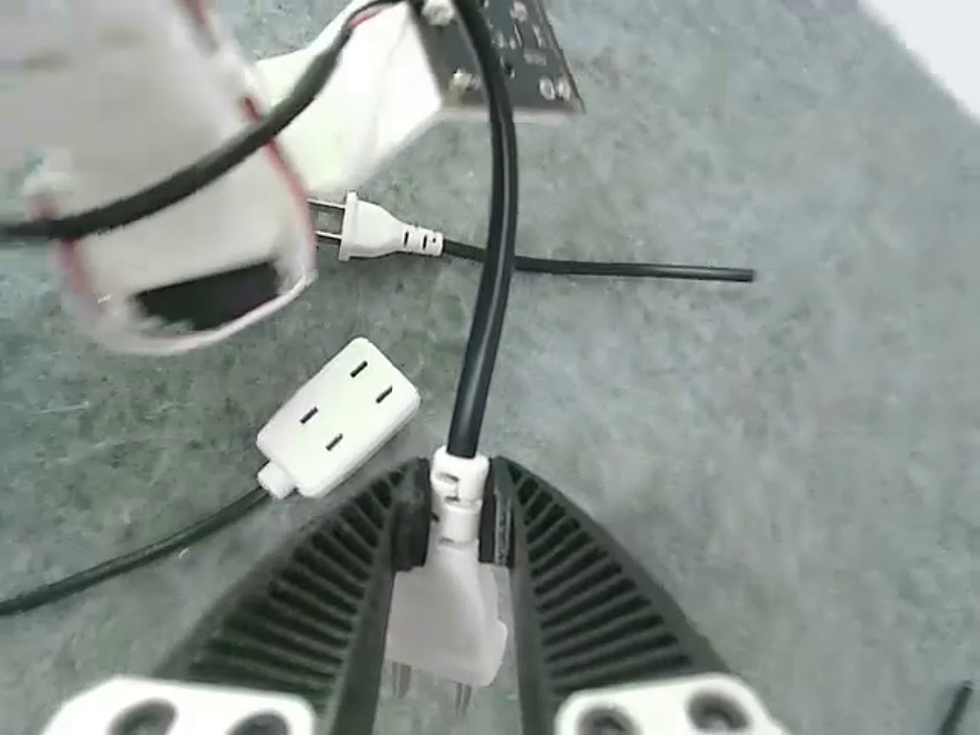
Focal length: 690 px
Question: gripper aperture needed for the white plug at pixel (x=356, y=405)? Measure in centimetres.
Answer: about 3.2 cm

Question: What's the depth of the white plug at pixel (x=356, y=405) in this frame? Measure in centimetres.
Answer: about 23.8 cm

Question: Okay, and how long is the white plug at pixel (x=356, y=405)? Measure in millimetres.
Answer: about 58 mm

